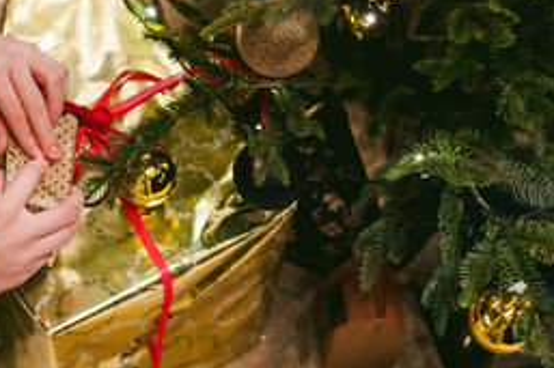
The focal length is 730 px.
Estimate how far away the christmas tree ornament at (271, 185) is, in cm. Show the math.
Endpoints: (232, 174), (300, 174)
Actual size ≈ 8.7 cm
Size in pixels = 300 − 232 = 68 px
Depth = focal length × actual size / size in pixels = 730 × 8.7 / 68 = 93.4 cm
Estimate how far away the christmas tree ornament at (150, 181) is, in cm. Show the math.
Endpoints: (173, 156), (132, 204)
Actual size ≈ 7.9 cm
Size in pixels = √((173 − 132)² + (204 − 156)²) = 63 px
Depth = focal length × actual size / size in pixels = 730 × 7.9 / 63 = 91.5 cm
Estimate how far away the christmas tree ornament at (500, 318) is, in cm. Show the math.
Endpoints: (497, 289), (497, 354)
Actual size ≈ 8.2 cm
Size in pixels = 354 − 289 = 65 px
Depth = focal length × actual size / size in pixels = 730 × 8.2 / 65 = 92.1 cm
